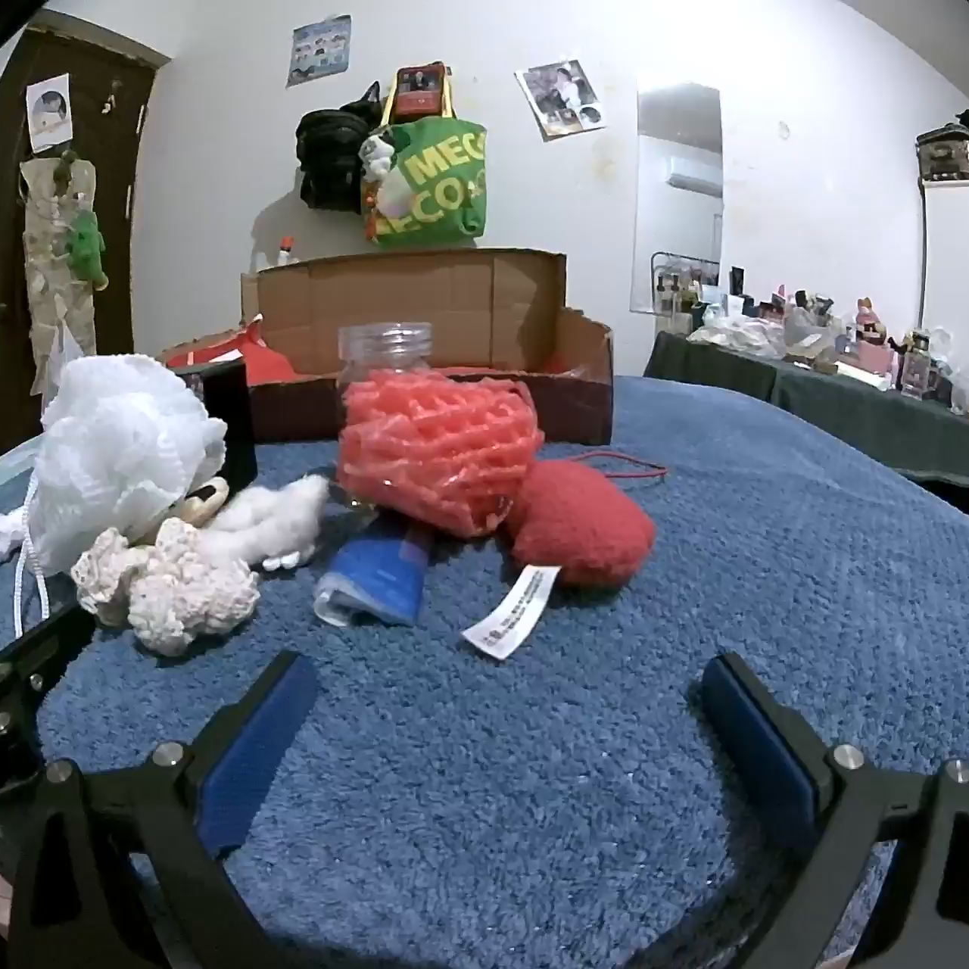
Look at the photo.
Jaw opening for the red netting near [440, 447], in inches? 2.5
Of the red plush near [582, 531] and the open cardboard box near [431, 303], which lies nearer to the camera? red plush
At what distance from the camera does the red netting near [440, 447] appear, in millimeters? 139
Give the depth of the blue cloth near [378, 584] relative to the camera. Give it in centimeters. 12.5
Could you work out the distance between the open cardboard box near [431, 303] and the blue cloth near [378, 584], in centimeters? 43.1
